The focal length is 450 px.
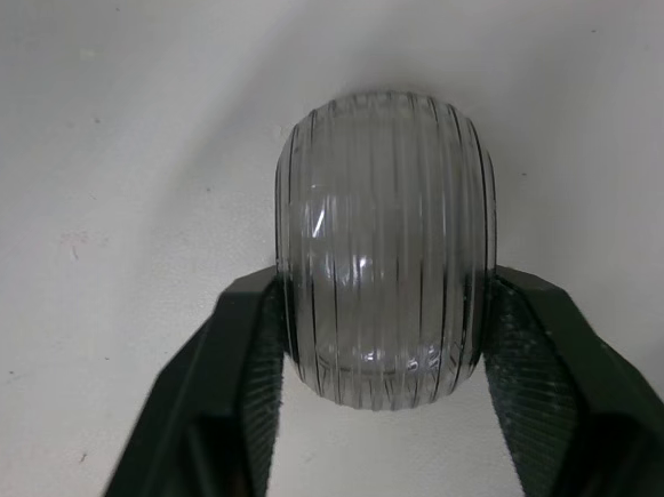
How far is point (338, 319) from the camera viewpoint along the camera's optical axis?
83 mm

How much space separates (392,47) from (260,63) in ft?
0.10

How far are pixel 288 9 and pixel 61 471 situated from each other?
13.5 cm

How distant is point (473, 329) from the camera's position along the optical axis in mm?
85

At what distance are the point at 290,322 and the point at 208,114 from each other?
5.3cm

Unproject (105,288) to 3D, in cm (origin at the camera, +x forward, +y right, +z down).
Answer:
(11.3, -5.8, 1.0)

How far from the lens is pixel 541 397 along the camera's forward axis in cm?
6.7

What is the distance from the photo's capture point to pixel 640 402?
0.06 metres

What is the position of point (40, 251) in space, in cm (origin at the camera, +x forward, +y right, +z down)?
(11.3, -7.4, 0.1)

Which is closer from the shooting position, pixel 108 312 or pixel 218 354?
pixel 218 354

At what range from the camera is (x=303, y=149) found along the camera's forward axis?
0.09 m

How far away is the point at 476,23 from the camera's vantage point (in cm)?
9.8

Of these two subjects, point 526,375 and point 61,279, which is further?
point 61,279

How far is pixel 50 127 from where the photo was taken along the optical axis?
0.11 m

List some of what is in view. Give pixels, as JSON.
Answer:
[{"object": "clear lid", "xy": [383, 200]}]

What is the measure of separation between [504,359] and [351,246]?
0.112 feet

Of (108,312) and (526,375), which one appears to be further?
(108,312)

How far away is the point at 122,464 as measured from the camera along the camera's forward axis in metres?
0.06
